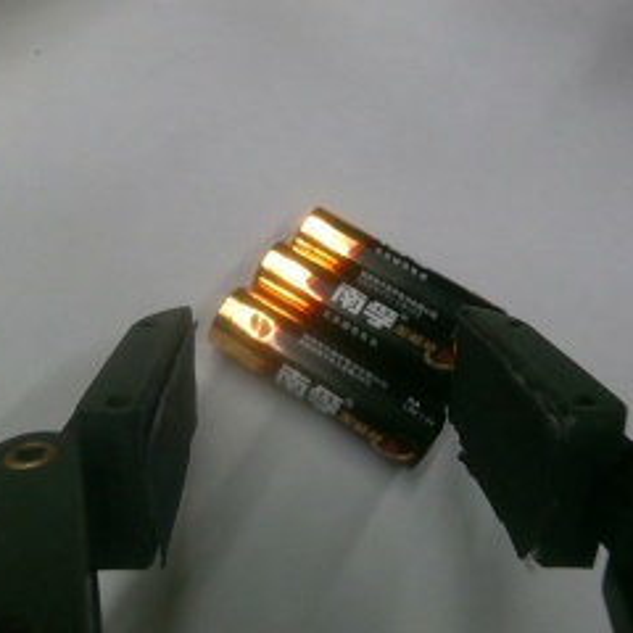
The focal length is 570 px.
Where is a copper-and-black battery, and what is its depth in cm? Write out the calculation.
Location: (262, 333)
Opposite edges: (221, 306), (433, 440)
Size in pixels = sqrt((433 - 221)^2 + (440 - 306)^2) = 251 px
Actual size: about 5.0 cm
Depth = focal length * actual size / size in pixels = 570 * 5.0 / 251 = 11.4 cm
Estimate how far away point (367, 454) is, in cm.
11.7
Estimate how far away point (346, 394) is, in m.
0.113
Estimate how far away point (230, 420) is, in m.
0.117
